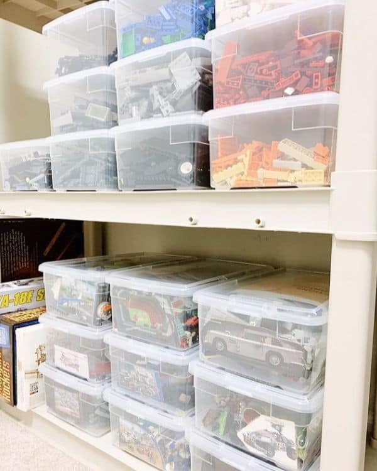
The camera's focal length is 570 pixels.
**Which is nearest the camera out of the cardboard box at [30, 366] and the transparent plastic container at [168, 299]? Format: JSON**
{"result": "transparent plastic container"}

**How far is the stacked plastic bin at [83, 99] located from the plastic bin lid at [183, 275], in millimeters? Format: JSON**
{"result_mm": 549}

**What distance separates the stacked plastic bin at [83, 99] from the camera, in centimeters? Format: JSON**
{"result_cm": 153.1}

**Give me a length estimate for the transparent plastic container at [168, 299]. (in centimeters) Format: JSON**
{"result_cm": 42.3}

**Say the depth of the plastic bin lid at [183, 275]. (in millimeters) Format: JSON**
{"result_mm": 1572}

